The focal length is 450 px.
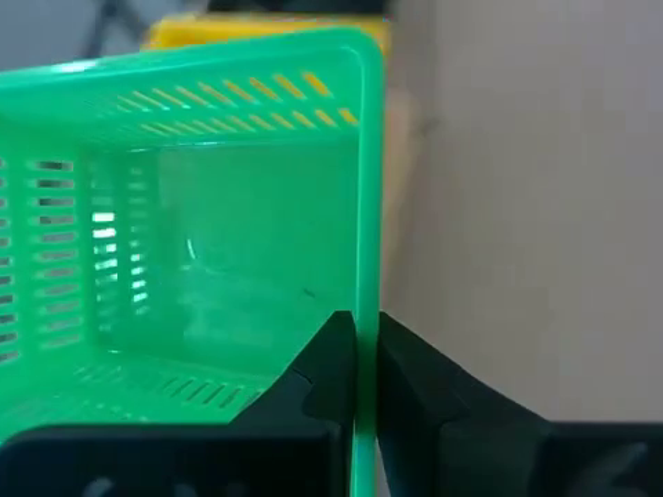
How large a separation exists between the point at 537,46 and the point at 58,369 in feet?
1.226

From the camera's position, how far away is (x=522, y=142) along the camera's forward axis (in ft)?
1.078

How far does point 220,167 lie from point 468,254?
0.205 metres

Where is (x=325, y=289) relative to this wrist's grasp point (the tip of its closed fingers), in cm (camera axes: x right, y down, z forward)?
(-1.0, -0.5, 5.7)

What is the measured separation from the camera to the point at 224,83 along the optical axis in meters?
0.116

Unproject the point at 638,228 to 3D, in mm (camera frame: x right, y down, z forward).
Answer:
(203, -13, 299)

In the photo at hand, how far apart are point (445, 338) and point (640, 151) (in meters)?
0.185

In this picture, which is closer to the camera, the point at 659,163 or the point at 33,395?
the point at 33,395

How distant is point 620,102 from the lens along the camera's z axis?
319mm

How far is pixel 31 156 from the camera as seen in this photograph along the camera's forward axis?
167 millimetres

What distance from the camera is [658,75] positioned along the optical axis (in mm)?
317

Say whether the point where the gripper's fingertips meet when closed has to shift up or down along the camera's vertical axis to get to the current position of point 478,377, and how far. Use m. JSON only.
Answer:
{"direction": "down", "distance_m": 0.067}

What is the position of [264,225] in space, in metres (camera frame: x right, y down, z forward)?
(-0.026, -0.009, 0.173)

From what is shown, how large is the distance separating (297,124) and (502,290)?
218 millimetres

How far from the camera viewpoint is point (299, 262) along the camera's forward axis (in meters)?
0.169

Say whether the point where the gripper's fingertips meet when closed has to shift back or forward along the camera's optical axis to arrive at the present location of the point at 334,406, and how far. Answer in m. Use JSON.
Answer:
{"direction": "back", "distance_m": 0.047}

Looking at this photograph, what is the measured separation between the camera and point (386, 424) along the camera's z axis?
0.083 m

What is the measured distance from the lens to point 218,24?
28.4cm

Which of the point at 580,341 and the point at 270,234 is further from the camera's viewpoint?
the point at 580,341

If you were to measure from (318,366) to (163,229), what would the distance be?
0.135 metres

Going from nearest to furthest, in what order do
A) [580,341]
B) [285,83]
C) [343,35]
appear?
[343,35], [285,83], [580,341]

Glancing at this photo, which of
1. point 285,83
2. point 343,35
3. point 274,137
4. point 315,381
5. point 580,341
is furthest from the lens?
point 580,341

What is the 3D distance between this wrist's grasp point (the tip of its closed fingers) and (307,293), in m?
0.061

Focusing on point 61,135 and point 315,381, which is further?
point 61,135

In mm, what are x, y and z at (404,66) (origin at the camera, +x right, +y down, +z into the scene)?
(58, -147, 364)

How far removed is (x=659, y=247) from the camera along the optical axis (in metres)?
0.294

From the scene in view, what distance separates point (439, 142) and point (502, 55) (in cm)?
8.3
